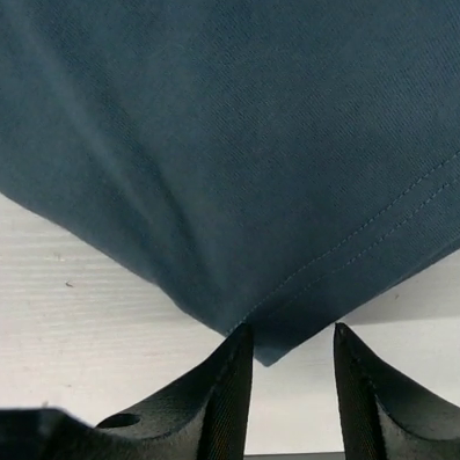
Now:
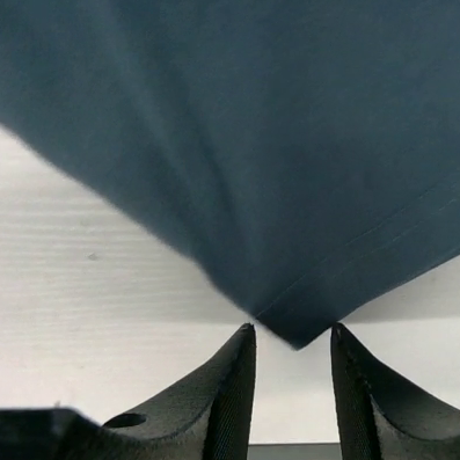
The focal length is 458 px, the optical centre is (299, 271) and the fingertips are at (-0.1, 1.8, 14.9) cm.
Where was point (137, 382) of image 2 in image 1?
[123, 398]
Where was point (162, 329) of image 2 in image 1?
[142, 349]
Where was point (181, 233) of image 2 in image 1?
[144, 262]
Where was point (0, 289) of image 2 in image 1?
out of view
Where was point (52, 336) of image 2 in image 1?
[39, 358]
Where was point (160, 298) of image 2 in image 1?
[137, 320]
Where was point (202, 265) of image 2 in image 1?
[167, 292]
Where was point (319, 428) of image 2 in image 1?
[303, 438]
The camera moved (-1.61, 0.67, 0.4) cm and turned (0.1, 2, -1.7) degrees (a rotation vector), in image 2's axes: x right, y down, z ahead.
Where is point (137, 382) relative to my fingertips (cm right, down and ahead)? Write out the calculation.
Match in image 1: (123, 398)
Lens distortion: small
Without the rotation = (123, 398) rotated by (-0.1, -2, 1.7) degrees = (101, 395)
Shift in x = 101 - 137 = -36 px
Pixels from centre = 101 - 299 = -198 px
Depth = (focal length * move right - pixels from centre * move ahead) / shift = (458 * (-1.61) - (-198) * 0.4) / (-36) = (-737.38 - (-79.2)) / (-36) = -658.18 / (-36) = 18.3 cm
Right of the camera = (x - centre x) * depth / focal length = (137 - 299) * 18.3 / 458 = -6.5 cm
Down from the camera = (y - centre y) * depth / focal length = (382 - 271) * 18.3 / 458 = 4.4 cm
From the fingertips = (right, down, depth) - fingertips = (-6.5, 4.4, 18.3) - (-0.1, 1.8, 14.9) = (-6.4, 2.6, 3.4) cm
Would closing now pinch that exact spot? no
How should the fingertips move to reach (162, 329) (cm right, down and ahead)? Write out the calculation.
Match in image 1: (142, 349)
Lens distortion: small
Without the rotation = (142, 349) rotated by (-0.1, -2, 1.7) degrees = (122, 346)
Shift in x = 122 - 162 = -40 px
Pixels from centre = 122 - 299 = -177 px
Depth = (focal length * move right - pixels from centre * move ahead) / shift = (458 * (-1.61) - (-177) * 0.4) / (-40) = (-737.38 - (-70.8)) / (-40) = -666.58 / (-40) = 16.7 cm
Right of the camera = (x - centre x) * depth / focal length = (162 - 299) * 16.7 / 458 = -5.0 cm
Down from the camera = (y - centre y) * depth / focal length = (329 - 271) * 16.7 / 458 = 2.1 cm
From the fingertips = (right, down, depth) - fingertips = (-5.0, 2.1, 16.7) - (-0.1, 1.8, 14.9) = (-4.9, 0.3, 1.8) cm
Would closing now pinch that exact spot? maybe
